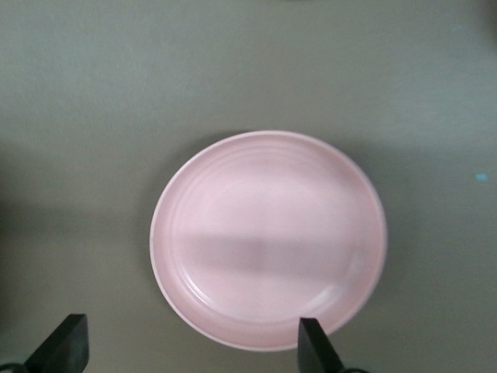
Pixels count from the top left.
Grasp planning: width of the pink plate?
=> 8.0 inches.
